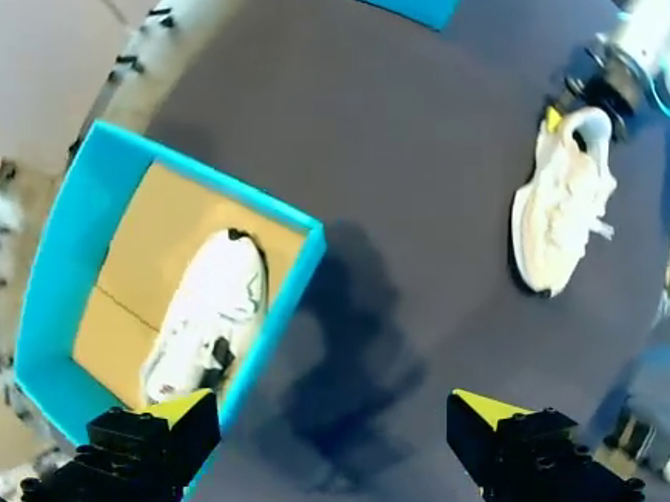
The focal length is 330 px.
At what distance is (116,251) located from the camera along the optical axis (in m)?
0.403

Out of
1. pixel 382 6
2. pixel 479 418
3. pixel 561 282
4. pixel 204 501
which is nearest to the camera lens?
pixel 479 418

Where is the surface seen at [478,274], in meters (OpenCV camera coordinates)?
(0.193, 0.030, 0.410)

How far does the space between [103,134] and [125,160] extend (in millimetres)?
65

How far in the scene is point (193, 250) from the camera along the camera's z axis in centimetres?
40.5

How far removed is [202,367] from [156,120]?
0.374 m

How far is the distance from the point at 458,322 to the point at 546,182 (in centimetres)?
22.8

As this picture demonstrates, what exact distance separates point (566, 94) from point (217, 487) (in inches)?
32.16

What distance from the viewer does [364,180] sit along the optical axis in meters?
0.418

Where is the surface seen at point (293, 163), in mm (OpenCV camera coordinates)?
(-55, -115, 419)

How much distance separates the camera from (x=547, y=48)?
44.2cm

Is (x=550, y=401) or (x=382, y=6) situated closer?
(x=550, y=401)

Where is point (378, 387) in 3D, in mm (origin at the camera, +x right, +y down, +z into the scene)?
(57, 178, 398)

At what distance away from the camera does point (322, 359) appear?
1.314 ft

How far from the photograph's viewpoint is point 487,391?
1.304 feet

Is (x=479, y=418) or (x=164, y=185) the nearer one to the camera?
(x=479, y=418)

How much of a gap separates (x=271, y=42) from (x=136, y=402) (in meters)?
0.596

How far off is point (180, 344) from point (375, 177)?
0.309 m

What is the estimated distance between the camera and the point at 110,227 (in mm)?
390

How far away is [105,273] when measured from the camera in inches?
15.75

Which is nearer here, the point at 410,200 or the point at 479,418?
the point at 479,418

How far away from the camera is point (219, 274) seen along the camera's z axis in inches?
13.05

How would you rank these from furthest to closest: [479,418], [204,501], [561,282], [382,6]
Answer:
[382,6] > [204,501] > [561,282] > [479,418]
